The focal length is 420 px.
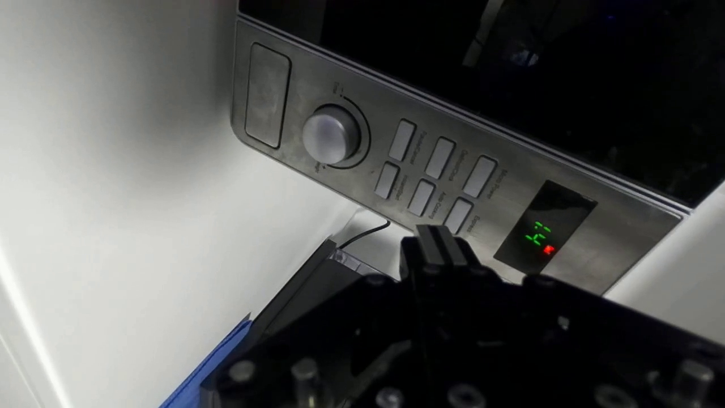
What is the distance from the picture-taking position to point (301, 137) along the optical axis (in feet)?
0.774

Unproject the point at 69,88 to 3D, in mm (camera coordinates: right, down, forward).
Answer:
(-120, -48, 169)

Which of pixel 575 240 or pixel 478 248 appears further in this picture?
pixel 478 248

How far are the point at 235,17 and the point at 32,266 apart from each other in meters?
0.156

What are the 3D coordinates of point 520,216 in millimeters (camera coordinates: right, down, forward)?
(76, 5, 201)

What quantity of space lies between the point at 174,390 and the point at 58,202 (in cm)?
27.8

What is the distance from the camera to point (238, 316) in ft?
1.505

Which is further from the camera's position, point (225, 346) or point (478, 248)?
point (225, 346)

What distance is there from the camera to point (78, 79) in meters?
0.171

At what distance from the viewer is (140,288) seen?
27.3 centimetres

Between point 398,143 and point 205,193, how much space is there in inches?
6.01

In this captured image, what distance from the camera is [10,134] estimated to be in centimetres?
15.8

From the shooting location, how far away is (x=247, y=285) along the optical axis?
1.444 ft

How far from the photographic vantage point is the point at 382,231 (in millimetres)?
811

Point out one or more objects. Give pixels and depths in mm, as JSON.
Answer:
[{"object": "Express button", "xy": [460, 212], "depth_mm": 214}, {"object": "lit display", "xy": [540, 229], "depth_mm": 200}, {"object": "round knob", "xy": [329, 136], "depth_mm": 215}]

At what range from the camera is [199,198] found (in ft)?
0.938

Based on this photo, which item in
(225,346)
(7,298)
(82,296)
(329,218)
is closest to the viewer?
(7,298)

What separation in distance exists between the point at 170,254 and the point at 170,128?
9.8cm
